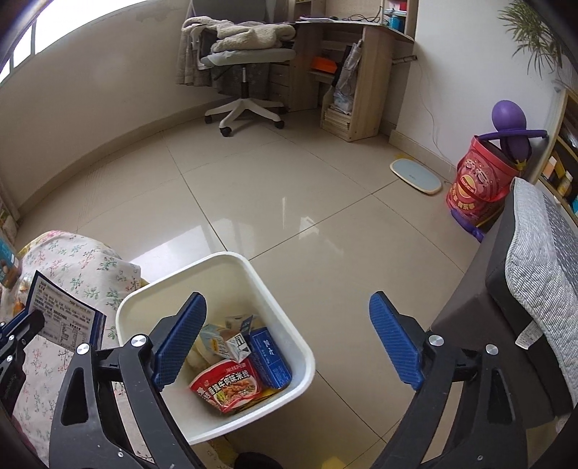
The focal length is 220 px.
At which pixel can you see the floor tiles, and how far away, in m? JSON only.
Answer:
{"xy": [289, 187], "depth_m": 0.848}

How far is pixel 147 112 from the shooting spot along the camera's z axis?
113.4 cm

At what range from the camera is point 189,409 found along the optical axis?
25.8 centimetres

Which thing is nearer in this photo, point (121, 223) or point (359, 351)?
point (359, 351)

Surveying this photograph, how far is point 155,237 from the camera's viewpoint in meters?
0.67

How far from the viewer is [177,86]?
114.4 centimetres

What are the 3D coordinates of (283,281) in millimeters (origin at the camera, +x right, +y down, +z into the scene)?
(-16, 123, 589)

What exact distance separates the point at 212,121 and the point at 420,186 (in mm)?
1338

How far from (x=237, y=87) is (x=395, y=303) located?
154.8cm

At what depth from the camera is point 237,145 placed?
107.9 centimetres

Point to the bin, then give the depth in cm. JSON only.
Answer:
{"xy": [300, 345], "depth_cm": 22.9}

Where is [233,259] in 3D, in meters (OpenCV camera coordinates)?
(-0.078, 0.034, 0.309)

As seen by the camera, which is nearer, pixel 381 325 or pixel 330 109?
pixel 381 325

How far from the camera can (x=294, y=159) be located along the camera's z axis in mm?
993

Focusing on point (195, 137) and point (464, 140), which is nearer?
point (464, 140)

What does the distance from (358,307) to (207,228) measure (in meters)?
0.52

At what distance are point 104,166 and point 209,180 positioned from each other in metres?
0.89

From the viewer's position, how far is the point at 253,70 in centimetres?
117.8

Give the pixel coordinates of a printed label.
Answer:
(63, 318)

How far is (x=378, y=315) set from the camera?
0.10 metres
